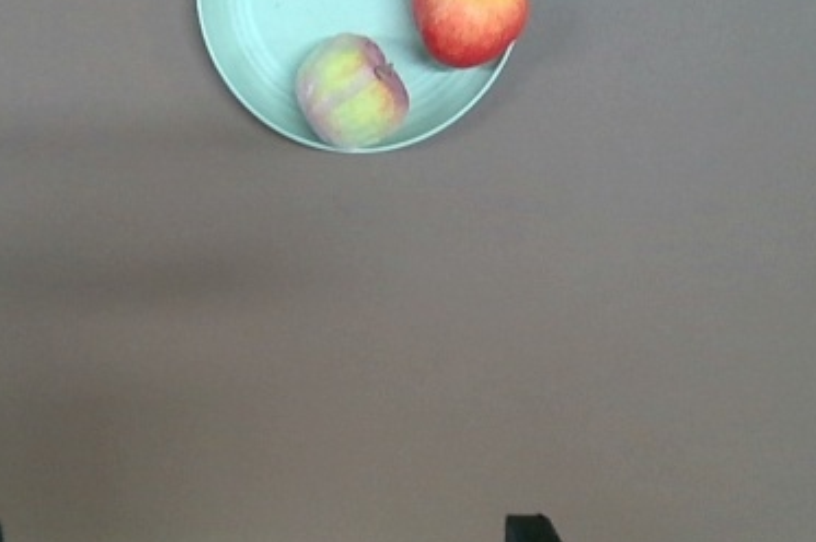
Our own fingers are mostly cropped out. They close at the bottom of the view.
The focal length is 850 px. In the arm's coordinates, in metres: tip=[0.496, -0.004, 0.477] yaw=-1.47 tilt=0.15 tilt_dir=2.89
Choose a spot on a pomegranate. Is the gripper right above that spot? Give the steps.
Pomegranate: at (471, 3)
Where the gripper would land: (321, 146)
Offset right in the image ~ 0.094 m
Offset up in the image ~ 0.099 m
Image right, in the arm's axes = (cos(yaw), sin(yaw)) = (cos(-1.47), sin(-1.47)) = (0.101, -0.995)
Image up, in the arm's axes = (-sin(yaw), cos(yaw)) = (0.995, 0.101)
Move = offset right * image right + offset up * image up = 0.094 * (0.101, -0.995) + 0.099 * (0.995, 0.101) = (0.108, -0.084) m
Goal = tip + move = (0.496, -0.004) + (0.108, -0.084) = (0.604, -0.088) m
Length of the move = sqrt(0.108**2 + (-0.084)**2) = 0.137 m
Lined up (within 0.02 m)? 0.137 >= 0.02, so no
